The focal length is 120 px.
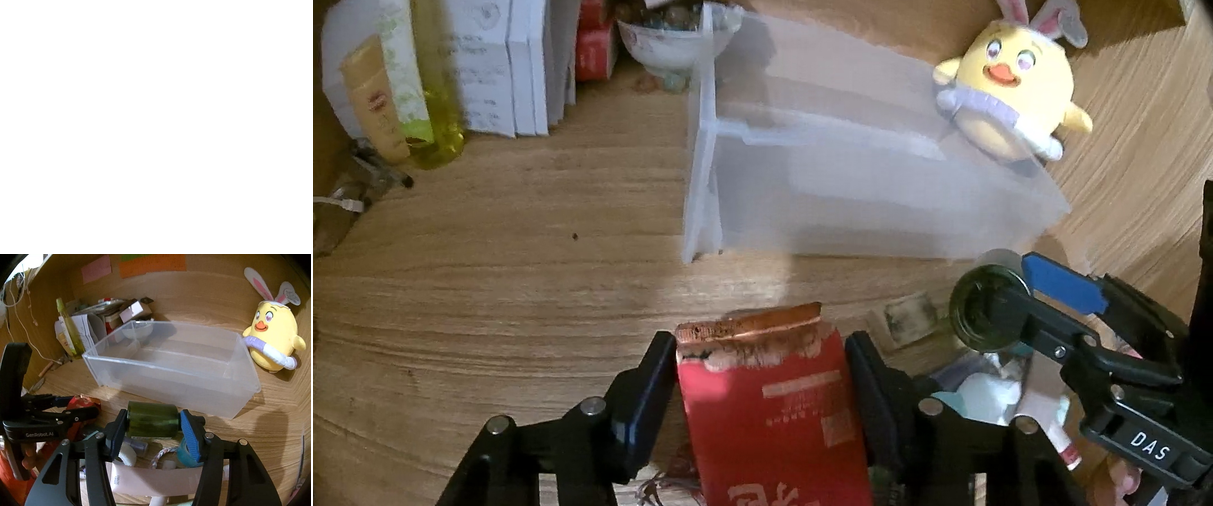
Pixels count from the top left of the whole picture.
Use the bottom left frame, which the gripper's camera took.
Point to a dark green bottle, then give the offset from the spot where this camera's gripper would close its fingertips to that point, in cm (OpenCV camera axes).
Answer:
(152, 421), offset (-0.1, 0.1, -1.8)

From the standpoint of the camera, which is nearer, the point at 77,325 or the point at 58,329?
the point at 77,325

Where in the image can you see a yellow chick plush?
[272, 339]

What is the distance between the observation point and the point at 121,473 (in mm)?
85

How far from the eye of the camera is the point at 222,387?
0.368 feet

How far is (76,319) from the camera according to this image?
0.254m

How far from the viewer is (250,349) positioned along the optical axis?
0.704 feet

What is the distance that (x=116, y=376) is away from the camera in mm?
185

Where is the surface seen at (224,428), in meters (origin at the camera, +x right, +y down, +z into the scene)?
(0.100, 0.065, 0.138)

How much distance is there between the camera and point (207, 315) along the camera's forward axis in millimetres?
287

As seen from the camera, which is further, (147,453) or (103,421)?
(103,421)

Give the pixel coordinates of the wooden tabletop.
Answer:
[262, 428]

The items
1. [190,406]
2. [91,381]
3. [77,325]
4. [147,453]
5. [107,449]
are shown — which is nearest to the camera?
[107,449]

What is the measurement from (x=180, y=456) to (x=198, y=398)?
0.243 ft

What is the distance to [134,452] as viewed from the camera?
0.380 feet

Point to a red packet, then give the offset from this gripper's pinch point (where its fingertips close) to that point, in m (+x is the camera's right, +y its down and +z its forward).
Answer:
(85, 403), offset (-0.105, -0.005, 0.032)

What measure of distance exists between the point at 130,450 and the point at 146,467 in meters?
0.035

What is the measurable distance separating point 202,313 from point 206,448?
353mm

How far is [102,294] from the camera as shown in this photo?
32.5 cm

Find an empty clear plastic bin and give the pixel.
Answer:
(171, 370)

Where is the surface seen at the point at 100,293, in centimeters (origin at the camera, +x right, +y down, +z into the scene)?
(-19.6, -33.2, 32.4)

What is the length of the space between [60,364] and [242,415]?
20.21 inches
